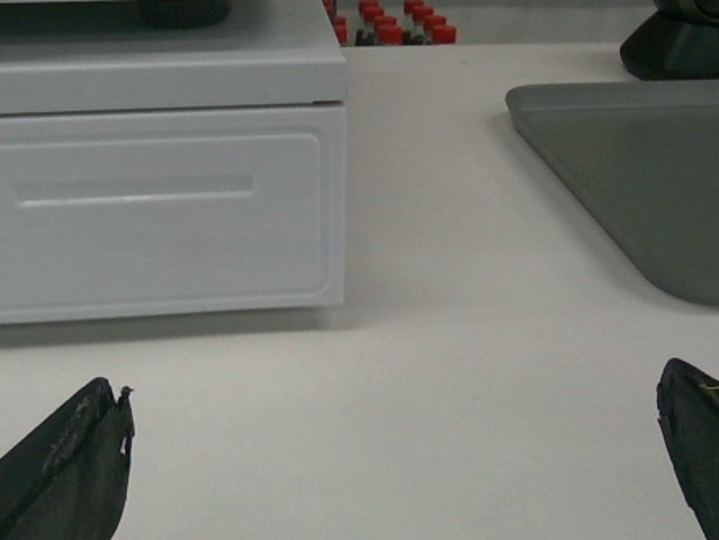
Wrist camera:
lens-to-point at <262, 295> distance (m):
0.249
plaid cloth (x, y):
not in frame
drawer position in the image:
<72, 166>
